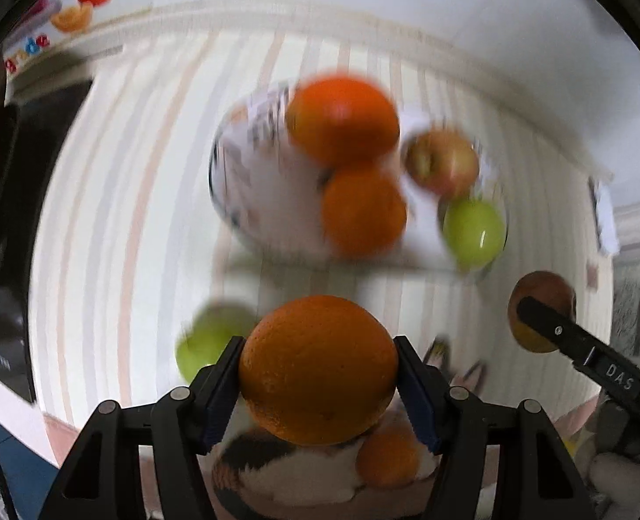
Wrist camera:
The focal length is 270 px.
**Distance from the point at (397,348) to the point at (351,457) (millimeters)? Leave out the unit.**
169

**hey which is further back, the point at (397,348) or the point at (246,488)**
point at (246,488)

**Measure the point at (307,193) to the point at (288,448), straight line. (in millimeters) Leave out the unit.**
215

